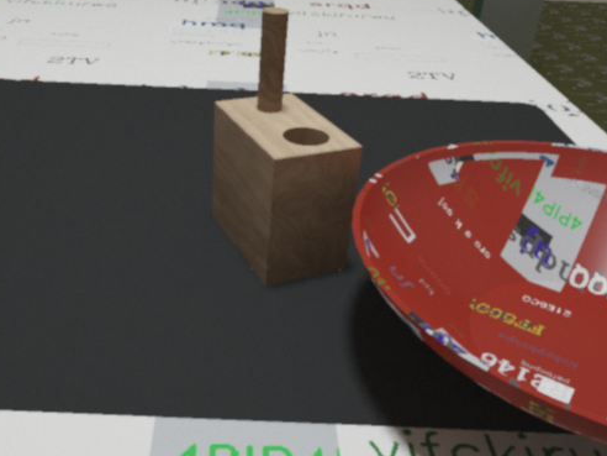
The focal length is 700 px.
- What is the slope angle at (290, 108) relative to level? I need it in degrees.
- 0°
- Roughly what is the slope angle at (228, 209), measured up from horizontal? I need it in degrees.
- 90°
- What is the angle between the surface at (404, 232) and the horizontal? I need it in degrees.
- 42°
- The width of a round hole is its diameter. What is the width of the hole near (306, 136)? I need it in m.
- 0.019m
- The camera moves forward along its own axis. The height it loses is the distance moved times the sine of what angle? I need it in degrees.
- 30°
